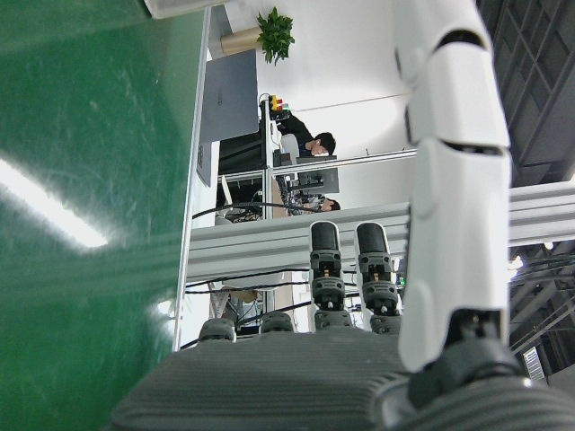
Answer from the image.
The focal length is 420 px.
**Question:** What is the Euclidean distance between the surface at 131,153 and the surface at 321,400?
**Answer:** About 0.223 meters.

**Question:** Straight-line distance, the surface at 183,105 to the surface at 301,347?
**Answer:** About 0.334 meters.

**Question:** Which one's nearer, the surface at 79,256 or the surface at 301,347?
**Answer:** The surface at 301,347.

**Question:** Distance from camera: which is greater, the surface at 183,105 or the surface at 321,400?
**Answer:** The surface at 183,105.

**Question:** which one closer to camera, the surface at 141,324 or the surface at 48,200?
**Answer:** The surface at 48,200.

**Question:** 0.6 meters: is the surface at 131,153 farther than that from the camera? Reply YES or NO.
**Answer:** NO.

**Question:** What distance is there between the surface at 48,200 and the surface at 141,324?
**Answer:** About 0.110 meters.

